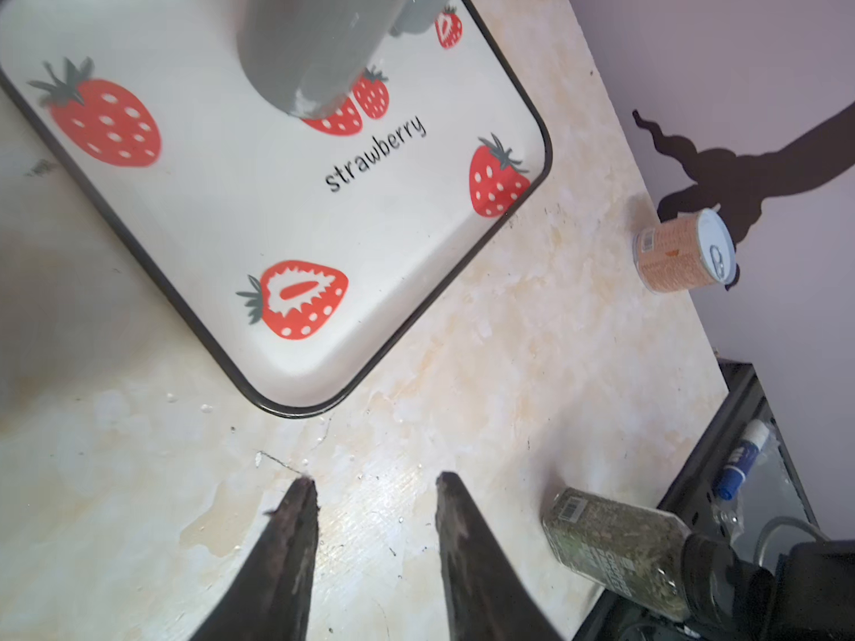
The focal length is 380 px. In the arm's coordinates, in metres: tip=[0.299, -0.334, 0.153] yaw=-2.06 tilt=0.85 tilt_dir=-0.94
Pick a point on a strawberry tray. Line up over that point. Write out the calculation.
Strawberry tray: at (300, 231)
Spot straight below the gripper: (256, 446)
Gap right in the picture ≈ 0.017 m
Gap up in the picture ≈ 0.122 m
Picture right, in the arm's axes = (cos(yaw), sin(yaw)) = (cos(-2.06), sin(-2.06)) = (-0.470, -0.883)
Picture up, in the arm's axes = (-sin(yaw), cos(yaw)) = (0.883, -0.470)
Move = gap right * picture right + gap up * picture up = 0.017 * (-0.470, -0.883) + 0.122 * (0.883, -0.470) = (0.100, -0.072) m
Goal = tip + move = (0.299, -0.334) + (0.100, -0.072) = (0.399, -0.406) m
Distance to move = sqrt(0.100^2 + (-0.072)^2) = 0.123 m
Already lined up (within 0.02 m)? 0.123 >= 0.02, so no
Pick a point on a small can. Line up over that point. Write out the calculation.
Small can: at (683, 253)
Spot straight below the gripper: (256, 446)
Gap right in the picture ≈ 0.408 m
Gap up in the picture ≈ 0.158 m
Picture right, in the arm's axes = (cos(yaw), sin(yaw)) = (cos(-2.06), sin(-2.06)) = (-0.470, -0.883)
Picture up, in the arm's axes = (-sin(yaw), cos(yaw)) = (0.883, -0.470)
Move = gap right * picture right + gap up * picture up = 0.408 * (-0.470, -0.883) + 0.158 * (0.883, -0.470) = (-0.052, -0.435) m
Goal = tip + move = (0.299, -0.334) + (-0.052, -0.435) = (0.247, -0.769) m
Distance to move = sqrt((-0.052)^2 + (-0.435)^2) = 0.438 m
Already lined up (within 0.02 m)? 0.438 >= 0.02, so no
